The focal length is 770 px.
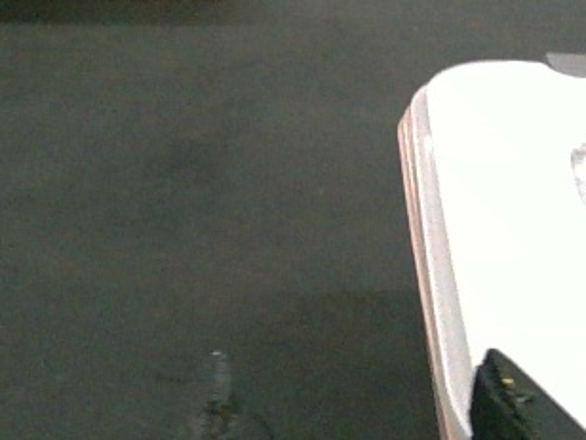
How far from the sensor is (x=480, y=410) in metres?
0.097

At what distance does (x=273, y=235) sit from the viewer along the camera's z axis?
24.40 inches

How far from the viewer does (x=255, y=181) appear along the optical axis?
69.4 cm

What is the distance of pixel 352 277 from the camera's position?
0.569m

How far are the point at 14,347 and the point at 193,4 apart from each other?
728 mm

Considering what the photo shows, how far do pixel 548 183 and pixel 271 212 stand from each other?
316mm

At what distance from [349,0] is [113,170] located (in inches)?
22.00

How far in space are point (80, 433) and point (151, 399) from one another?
0.148ft

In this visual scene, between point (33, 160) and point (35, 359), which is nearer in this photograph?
point (35, 359)

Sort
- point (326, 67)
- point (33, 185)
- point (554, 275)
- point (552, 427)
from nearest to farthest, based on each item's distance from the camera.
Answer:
point (552, 427), point (554, 275), point (33, 185), point (326, 67)

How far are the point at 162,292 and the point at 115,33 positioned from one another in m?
0.570

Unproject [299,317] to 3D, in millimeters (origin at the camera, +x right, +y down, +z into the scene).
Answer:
(4, 68, 532)

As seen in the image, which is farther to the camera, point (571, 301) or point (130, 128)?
point (130, 128)

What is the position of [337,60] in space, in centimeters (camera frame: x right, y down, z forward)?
(5.4, -19.5, 93.6)

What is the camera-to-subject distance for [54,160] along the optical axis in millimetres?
731

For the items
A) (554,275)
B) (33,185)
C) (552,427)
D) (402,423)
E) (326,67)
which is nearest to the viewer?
(552,427)

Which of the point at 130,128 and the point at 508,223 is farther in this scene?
the point at 130,128

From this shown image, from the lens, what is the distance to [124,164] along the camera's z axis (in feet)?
2.369

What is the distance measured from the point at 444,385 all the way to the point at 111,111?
2.052 feet

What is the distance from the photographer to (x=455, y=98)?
0.439 meters

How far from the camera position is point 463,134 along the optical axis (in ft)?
1.332

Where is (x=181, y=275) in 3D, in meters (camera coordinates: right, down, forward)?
(-0.084, 0.042, 0.575)

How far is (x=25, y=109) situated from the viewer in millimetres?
827
